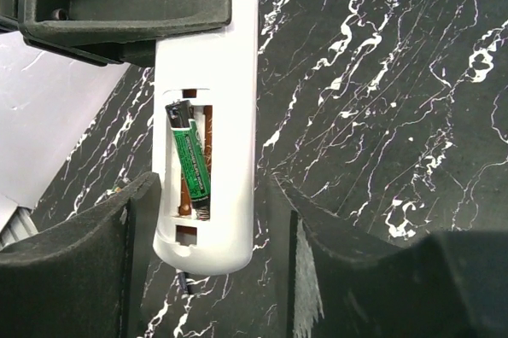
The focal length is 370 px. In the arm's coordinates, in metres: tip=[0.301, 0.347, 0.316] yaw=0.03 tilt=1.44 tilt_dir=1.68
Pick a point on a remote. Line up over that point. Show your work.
Remote: at (210, 141)
Spot straight below the gripper: (210, 180)
Gap right in the image ≈ 0.004 m
Gap up in the image ≈ 0.013 m
Image right, in the arm's axes = (cos(yaw), sin(yaw)) = (cos(0.03), sin(0.03)) = (1.000, 0.030)
Image up, in the arm's axes = (-sin(yaw), cos(yaw)) = (-0.030, 1.000)
Move = gap right * image right + gap up * image up = 0.004 * (1.000, 0.030) + 0.013 * (-0.030, 1.000) = (0.004, 0.013) m
New position = tip + move = (0.301, 0.347) + (0.004, 0.013) = (0.305, 0.360) m
Distance to move = sqrt(0.004^2 + 0.013^2) = 0.014 m
Already lined up (within 0.02 m)? 0.014 < 0.02, so yes
